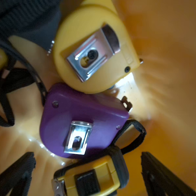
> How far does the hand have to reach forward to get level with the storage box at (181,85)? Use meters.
0.010 meters
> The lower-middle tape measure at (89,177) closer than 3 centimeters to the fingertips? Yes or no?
Yes
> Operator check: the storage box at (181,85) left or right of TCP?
Right
